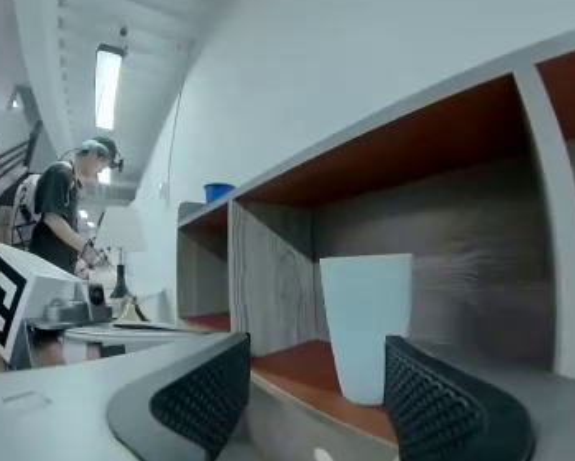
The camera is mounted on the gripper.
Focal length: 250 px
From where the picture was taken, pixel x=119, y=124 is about 2626mm away.
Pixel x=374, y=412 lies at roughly 159mm from the camera.
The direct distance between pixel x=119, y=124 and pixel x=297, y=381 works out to 3458mm.
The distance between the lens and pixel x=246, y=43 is 708mm.
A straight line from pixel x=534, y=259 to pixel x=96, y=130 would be 3900mm long.
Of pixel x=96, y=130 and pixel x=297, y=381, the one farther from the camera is pixel x=96, y=130.
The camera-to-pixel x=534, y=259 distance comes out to 150mm.
